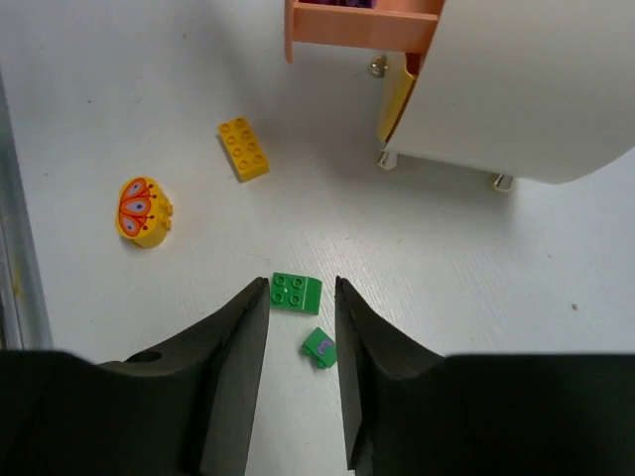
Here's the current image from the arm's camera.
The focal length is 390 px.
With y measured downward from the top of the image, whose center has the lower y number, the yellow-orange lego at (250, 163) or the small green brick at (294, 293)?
the yellow-orange lego

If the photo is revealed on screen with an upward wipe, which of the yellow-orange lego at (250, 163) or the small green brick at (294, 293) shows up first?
the small green brick

